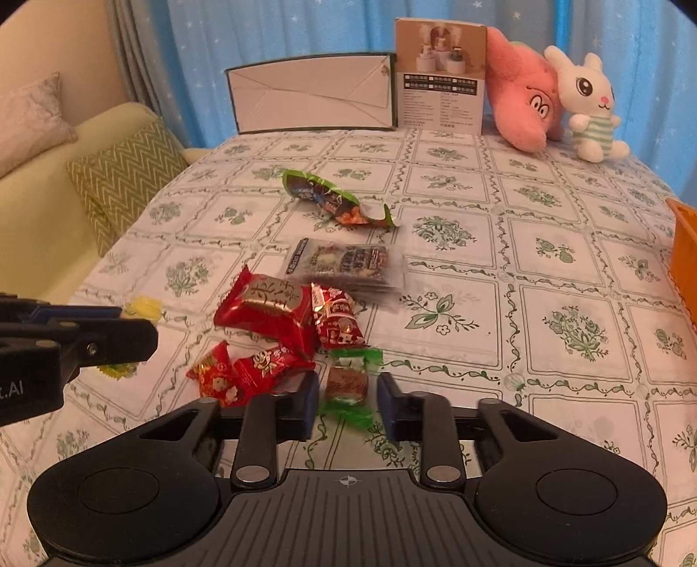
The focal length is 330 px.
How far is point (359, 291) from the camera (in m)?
0.208
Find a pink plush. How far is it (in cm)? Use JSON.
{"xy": [521, 79], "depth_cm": 35.0}
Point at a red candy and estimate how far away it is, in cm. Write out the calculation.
Location: (274, 308)
Edge pixels: (263, 335), (283, 280)
Span in pixels = √((283 − 263)² + (335 − 280)²) = 59 px
Actual span ≈ 3.5 cm
Distance from the camera = focal length × actual span / span in pixels = 330 × 3.5 / 59 = 19.6 cm
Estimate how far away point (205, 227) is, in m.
0.297
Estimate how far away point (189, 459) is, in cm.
5.7
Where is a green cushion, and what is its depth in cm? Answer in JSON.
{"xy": [117, 180], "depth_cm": 80.9}
